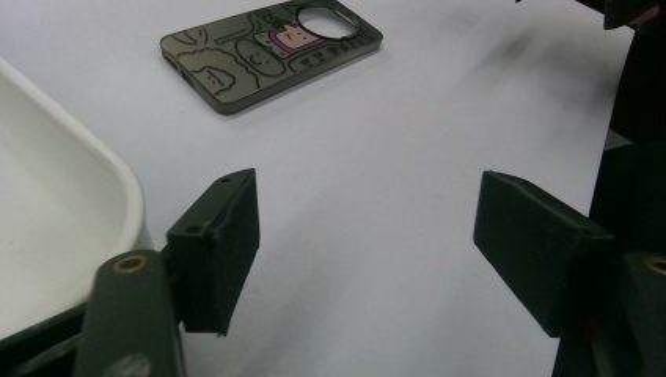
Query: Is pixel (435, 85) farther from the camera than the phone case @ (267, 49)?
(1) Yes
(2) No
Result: 1
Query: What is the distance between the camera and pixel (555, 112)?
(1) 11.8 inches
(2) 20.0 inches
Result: 1
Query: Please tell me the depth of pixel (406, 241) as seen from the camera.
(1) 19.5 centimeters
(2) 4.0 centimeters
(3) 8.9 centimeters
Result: 1
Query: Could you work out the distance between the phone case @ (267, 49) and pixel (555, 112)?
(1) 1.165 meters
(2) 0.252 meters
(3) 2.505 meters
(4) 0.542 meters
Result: 2
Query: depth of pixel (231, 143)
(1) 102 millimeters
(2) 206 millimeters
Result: 2
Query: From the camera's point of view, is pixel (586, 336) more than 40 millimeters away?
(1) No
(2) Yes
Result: 2
